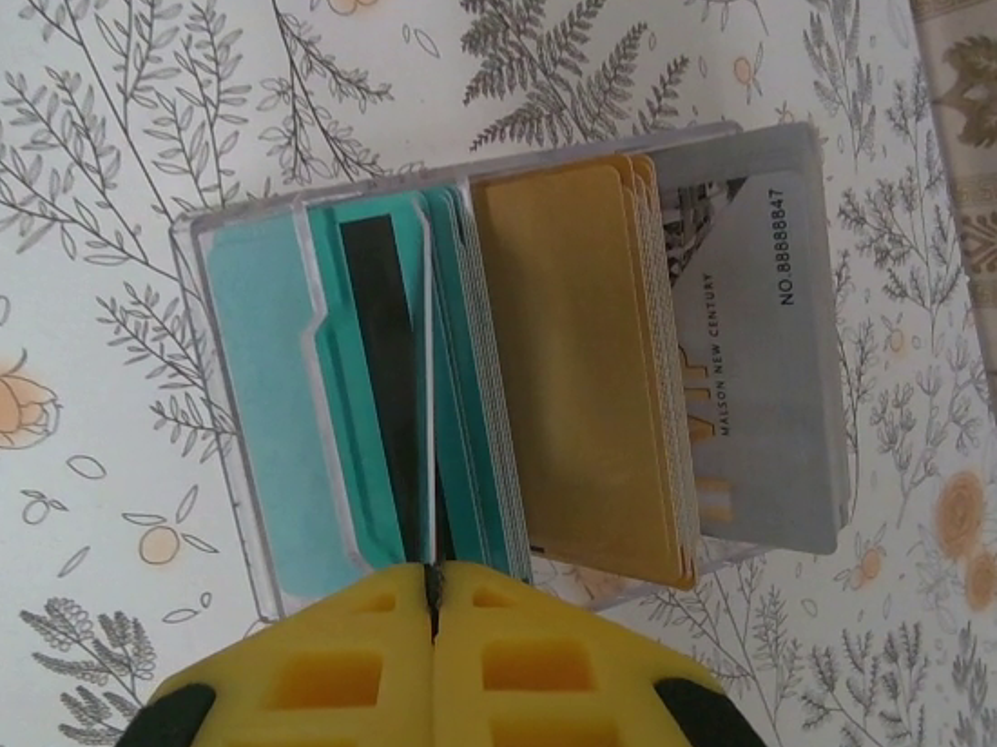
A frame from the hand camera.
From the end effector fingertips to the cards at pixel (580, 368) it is 0.075 m.
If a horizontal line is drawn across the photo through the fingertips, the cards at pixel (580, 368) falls above it.
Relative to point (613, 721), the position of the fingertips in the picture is higher.
